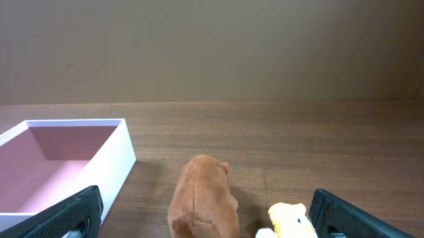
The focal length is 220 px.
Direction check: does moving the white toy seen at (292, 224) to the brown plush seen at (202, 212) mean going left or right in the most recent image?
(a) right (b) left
b
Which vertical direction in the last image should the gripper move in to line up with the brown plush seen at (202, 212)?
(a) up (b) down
b
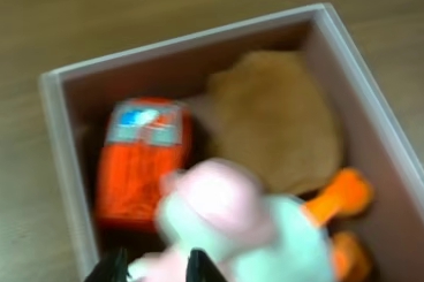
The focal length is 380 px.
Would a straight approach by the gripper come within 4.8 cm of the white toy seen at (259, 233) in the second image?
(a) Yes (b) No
b
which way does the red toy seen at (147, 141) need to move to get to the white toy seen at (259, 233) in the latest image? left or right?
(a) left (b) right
b
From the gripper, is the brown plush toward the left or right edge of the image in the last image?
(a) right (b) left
a
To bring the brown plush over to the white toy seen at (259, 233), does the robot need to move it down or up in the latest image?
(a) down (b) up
a
